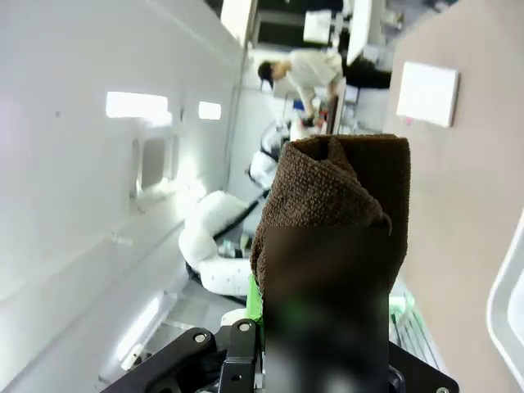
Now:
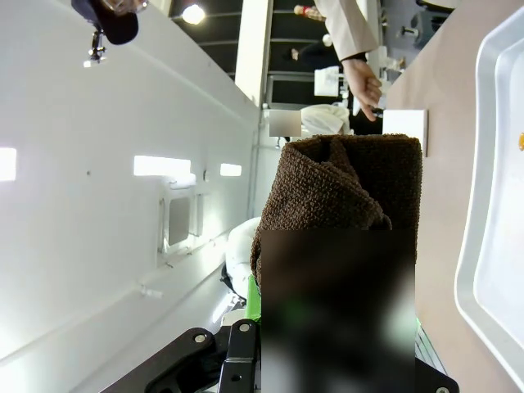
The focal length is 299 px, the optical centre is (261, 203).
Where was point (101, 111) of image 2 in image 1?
[73, 49]
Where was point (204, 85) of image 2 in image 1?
[187, 22]
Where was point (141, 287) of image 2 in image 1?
[112, 235]
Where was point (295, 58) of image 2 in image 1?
[287, 1]
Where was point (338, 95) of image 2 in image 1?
[328, 42]
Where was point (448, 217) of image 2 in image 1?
[481, 210]
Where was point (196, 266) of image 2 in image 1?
[170, 211]
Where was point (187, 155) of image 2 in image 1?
[164, 93]
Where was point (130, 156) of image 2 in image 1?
[103, 94]
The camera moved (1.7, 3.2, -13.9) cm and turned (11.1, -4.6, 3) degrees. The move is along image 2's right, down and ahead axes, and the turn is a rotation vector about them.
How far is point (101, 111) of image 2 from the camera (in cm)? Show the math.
In image 1: (73, 49)
Lens distortion: too large to triangulate
Depth ≈ 201.7 cm
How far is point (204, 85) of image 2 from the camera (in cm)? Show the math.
In image 1: (187, 22)
Lens distortion: too large to triangulate
Depth ≈ 364.1 cm
